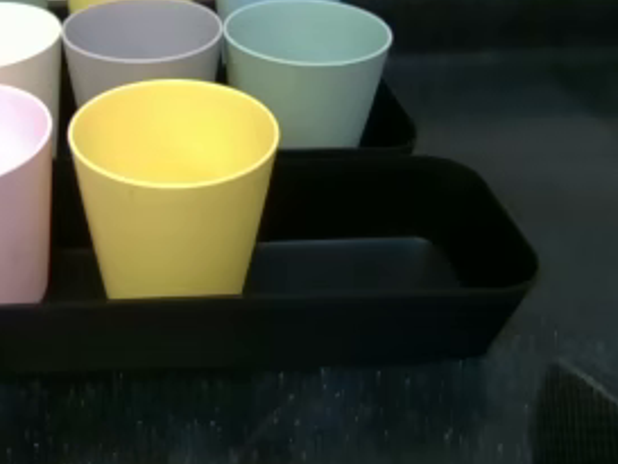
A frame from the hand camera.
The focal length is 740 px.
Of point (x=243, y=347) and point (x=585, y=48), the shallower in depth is point (x=243, y=347).
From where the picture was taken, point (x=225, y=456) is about 0.265 m away.
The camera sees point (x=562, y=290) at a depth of 0.359 m.
